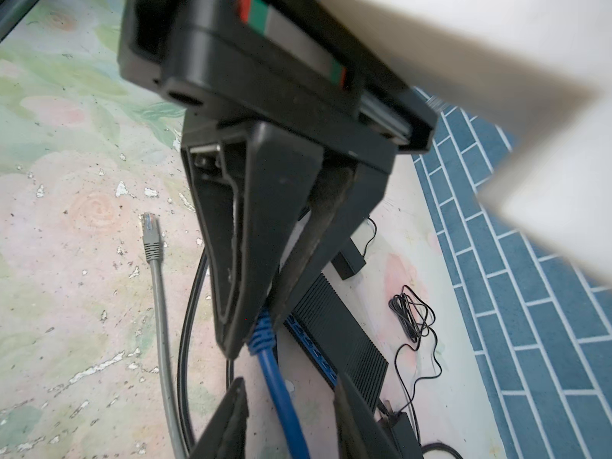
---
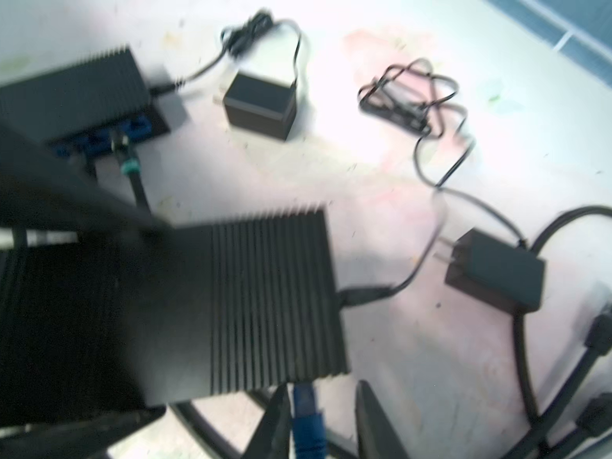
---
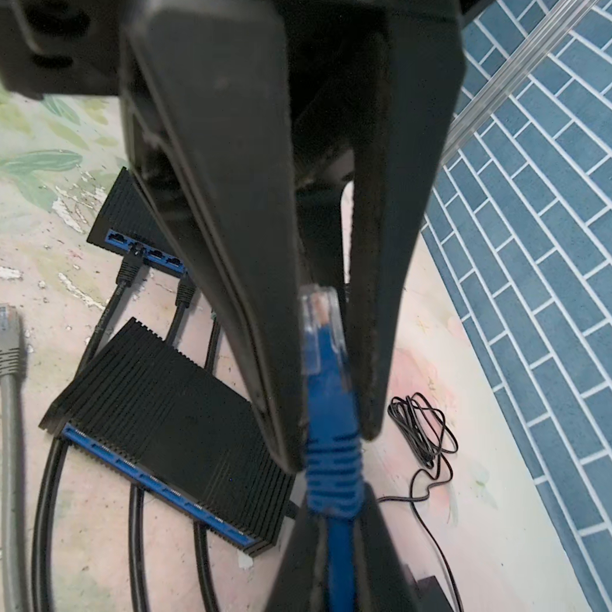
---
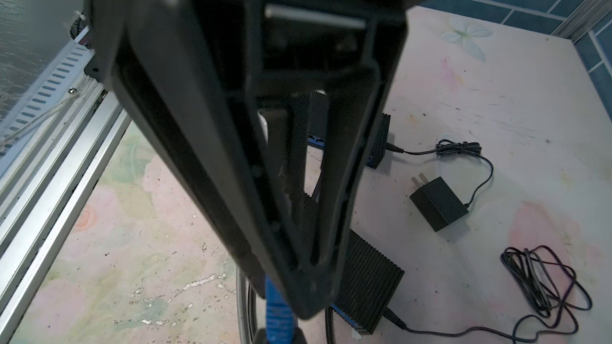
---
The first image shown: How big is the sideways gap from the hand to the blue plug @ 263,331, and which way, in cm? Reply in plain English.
Roughly 0.8 centimetres left for the blue plug @ 263,331.

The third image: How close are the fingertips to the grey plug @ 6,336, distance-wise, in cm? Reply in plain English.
Looks like 22.6 centimetres.

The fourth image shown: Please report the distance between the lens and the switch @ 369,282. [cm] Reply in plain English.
About 25.4 centimetres from the camera.

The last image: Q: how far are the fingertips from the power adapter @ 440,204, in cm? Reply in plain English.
Roughly 28.5 centimetres.

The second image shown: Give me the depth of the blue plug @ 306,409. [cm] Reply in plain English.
Roughly 10.3 centimetres from the viewpoint.

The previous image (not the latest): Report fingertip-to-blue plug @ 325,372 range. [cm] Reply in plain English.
3.5 centimetres from the fingertips.

